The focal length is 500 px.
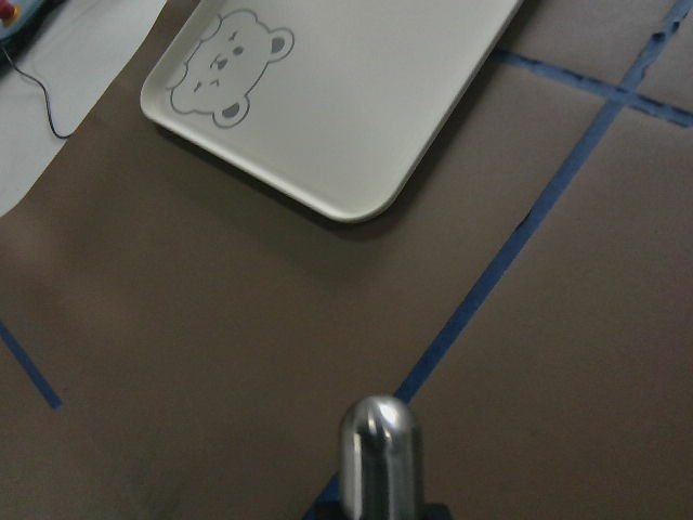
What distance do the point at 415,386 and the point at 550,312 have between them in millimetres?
86

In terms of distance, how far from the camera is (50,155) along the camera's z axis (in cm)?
44.6

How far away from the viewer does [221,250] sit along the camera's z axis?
0.351m

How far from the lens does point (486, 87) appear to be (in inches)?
12.63

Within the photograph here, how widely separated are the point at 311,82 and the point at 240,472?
0.874 ft

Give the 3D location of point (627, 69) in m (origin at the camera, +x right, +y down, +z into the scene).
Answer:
(0.166, -0.114, 0.297)

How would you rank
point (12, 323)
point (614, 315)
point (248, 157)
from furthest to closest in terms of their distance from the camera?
point (12, 323)
point (248, 157)
point (614, 315)

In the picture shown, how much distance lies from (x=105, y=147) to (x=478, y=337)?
1.083 feet

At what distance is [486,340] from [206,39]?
321 mm

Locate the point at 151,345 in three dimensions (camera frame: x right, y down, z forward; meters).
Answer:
(-0.136, 0.057, 0.349)

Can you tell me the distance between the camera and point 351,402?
0.972 ft

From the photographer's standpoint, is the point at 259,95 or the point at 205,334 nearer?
the point at 205,334

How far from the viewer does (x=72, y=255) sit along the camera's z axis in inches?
15.39

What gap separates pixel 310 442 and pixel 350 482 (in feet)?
0.560

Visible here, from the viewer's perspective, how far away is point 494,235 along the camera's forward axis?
296 millimetres

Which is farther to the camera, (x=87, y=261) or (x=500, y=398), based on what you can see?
(x=87, y=261)

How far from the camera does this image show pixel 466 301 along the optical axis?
292mm

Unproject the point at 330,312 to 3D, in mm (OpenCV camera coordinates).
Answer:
(-10, 31, 315)

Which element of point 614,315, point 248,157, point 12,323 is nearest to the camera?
point 614,315

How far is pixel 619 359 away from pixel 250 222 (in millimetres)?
240

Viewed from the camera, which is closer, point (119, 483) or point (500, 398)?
point (500, 398)

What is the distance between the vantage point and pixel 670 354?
0.256 meters

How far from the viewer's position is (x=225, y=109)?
1.251 ft
